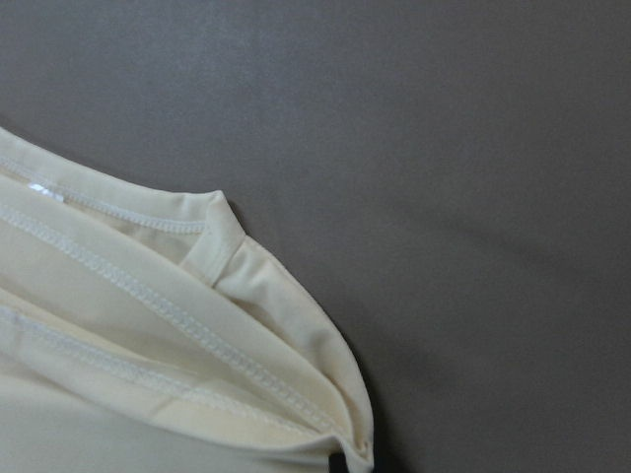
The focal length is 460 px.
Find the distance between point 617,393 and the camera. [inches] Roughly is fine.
I'd estimate 6 in.
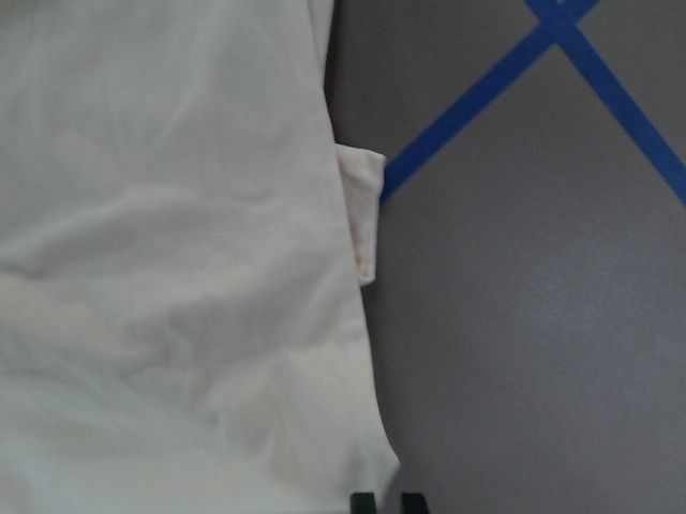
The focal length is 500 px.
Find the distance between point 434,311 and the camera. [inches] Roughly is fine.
I'd estimate 9 in.
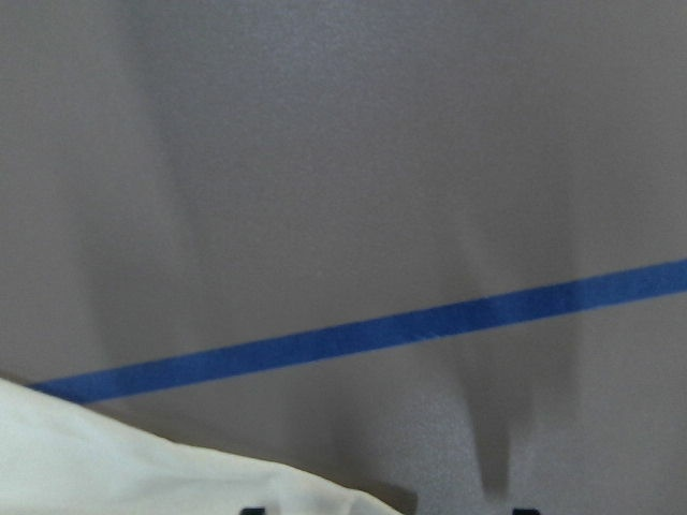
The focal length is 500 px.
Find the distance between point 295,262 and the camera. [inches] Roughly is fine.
I'd estimate 6 in.
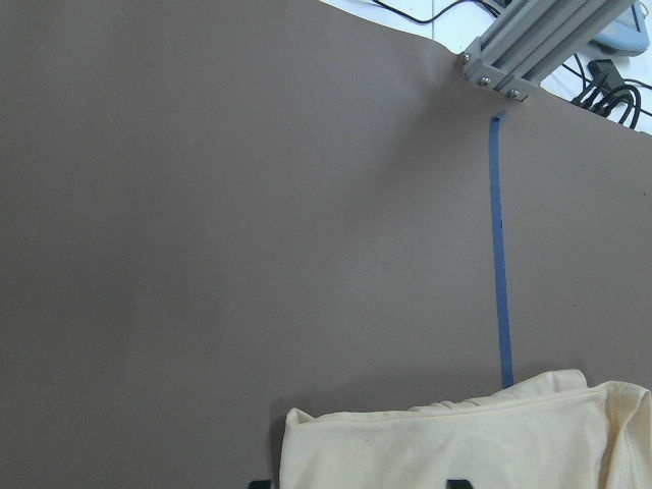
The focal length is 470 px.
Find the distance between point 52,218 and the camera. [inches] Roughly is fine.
I'd estimate 10 in.
